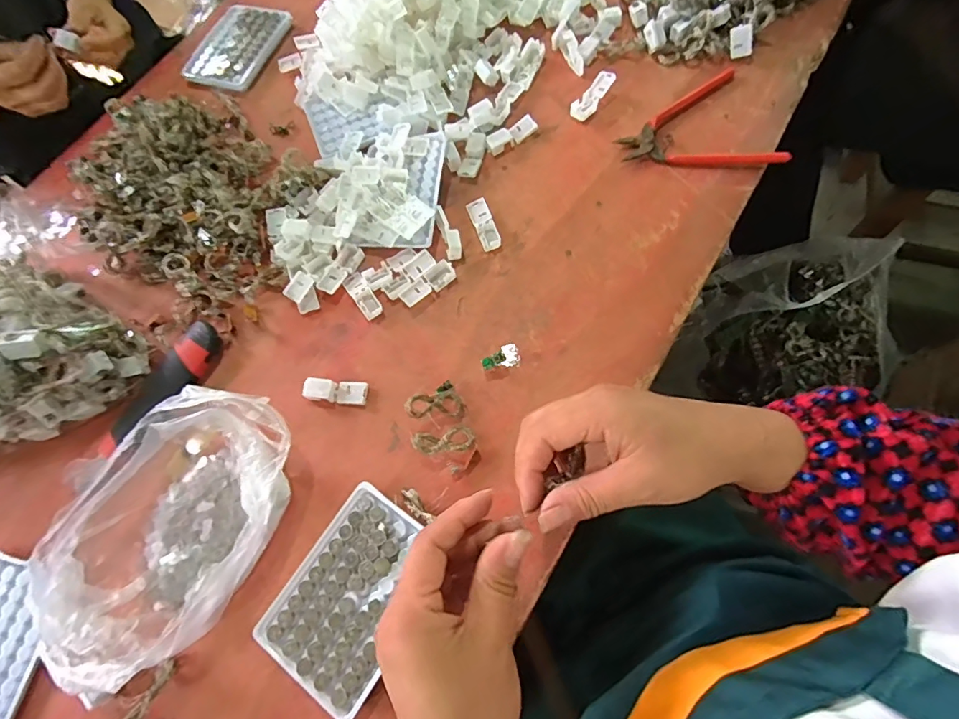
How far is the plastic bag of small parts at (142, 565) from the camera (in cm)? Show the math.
Edge pixels: (257, 396), (60, 689)
Physical size ≈ 27.2 cm
Apparent size = √((257 − 60)² + (689 − 396)²) = 353 px
Focal length ≈ 490 px
Distance from the camera = focal length × physical size / apparent size = 490 × 27.2 / 353 = 37.8 cm
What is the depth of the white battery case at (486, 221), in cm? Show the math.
Edge pixels: (474, 200), (495, 250)
Physical size ≈ 5.2 cm
Apparent size = √((495 − 474)² + (250 − 200)²) = 54 px
Distance from the camera = focal length × physical size / apparent size = 490 × 5.2 / 54 = 47.2 cm
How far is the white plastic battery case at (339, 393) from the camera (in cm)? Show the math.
Edge pixels: (302, 388), (368, 394)
Physical size ≈ 5.7 cm
Apparent size = √((368 − 302)² + (394 − 388)²) = 66 px
Distance from the camera = focal length × physical size / apparent size = 490 × 5.7 / 66 = 42.3 cm
